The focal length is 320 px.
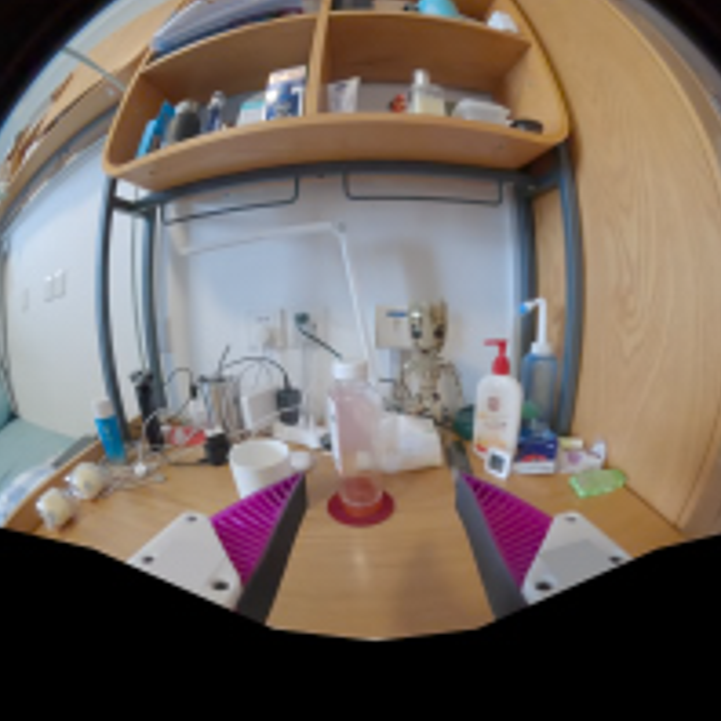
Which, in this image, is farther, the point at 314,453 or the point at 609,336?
the point at 314,453

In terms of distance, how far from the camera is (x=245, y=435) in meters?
0.572

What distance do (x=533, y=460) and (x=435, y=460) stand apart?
0.154 m

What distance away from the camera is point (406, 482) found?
437 millimetres

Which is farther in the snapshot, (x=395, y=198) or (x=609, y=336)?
(x=395, y=198)

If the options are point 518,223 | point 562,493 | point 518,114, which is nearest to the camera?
point 562,493

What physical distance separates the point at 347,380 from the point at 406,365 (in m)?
0.236

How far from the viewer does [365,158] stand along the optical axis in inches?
18.29

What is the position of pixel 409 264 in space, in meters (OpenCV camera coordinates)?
(0.100, -0.198, 0.629)

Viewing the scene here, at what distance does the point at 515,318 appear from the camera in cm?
63.7

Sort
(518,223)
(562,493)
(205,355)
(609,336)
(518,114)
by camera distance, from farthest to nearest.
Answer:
(205,355)
(518,223)
(518,114)
(609,336)
(562,493)

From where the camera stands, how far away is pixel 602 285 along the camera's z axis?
379mm

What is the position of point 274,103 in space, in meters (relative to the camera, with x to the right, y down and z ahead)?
(-0.137, -0.388, 0.351)

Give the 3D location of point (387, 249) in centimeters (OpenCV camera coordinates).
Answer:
(5.4, -22.6, 62.2)

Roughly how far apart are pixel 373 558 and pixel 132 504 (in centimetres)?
35.3

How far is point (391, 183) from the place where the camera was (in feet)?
1.937

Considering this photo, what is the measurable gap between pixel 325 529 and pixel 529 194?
692 mm

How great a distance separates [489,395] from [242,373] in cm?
49.9

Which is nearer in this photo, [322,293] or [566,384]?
[566,384]

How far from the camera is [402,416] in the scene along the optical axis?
0.486 metres

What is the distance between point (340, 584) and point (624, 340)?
480 mm

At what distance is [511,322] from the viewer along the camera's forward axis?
0.654m

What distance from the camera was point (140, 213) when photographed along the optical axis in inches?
19.93
